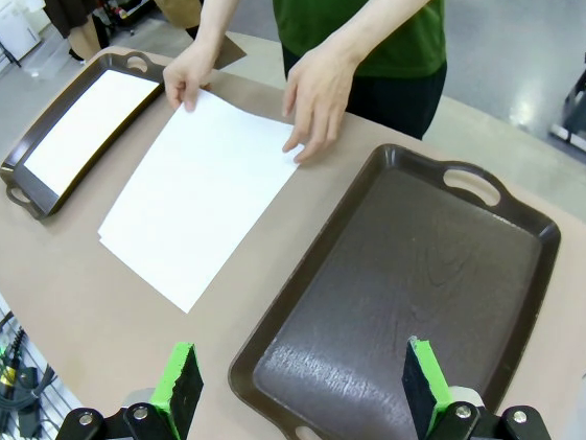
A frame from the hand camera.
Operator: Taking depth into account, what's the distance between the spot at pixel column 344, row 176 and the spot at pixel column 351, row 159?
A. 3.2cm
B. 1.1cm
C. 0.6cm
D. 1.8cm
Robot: A
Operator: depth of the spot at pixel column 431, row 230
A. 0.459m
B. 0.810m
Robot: A
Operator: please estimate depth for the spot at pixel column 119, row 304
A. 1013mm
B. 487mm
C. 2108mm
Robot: B
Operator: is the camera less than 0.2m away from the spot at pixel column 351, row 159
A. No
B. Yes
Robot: A
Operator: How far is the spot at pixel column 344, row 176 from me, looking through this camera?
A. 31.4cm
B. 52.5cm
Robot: B
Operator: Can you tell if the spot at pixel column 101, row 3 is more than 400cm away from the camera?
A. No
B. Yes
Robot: A
